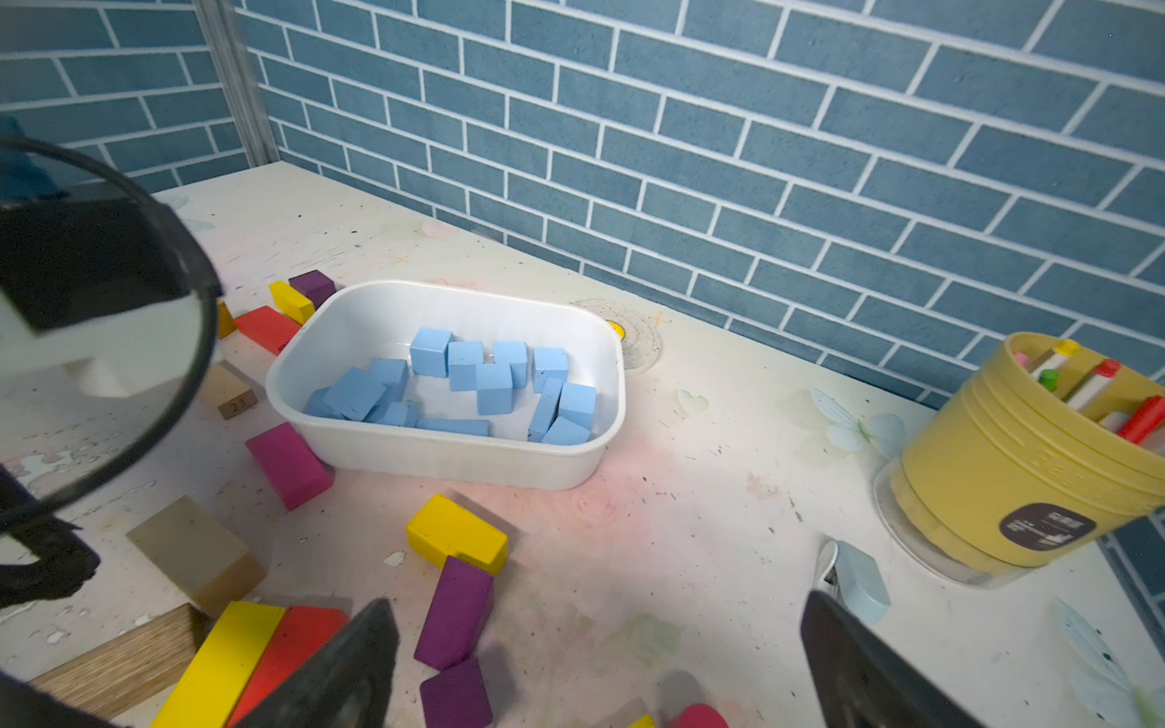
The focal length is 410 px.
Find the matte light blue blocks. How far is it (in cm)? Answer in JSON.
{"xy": [466, 375], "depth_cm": 37.4}
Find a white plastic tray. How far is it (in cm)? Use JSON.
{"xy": [441, 466], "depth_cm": 30.0}
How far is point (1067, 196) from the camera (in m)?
0.363
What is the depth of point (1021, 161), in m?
0.363
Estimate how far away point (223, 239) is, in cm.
49.1
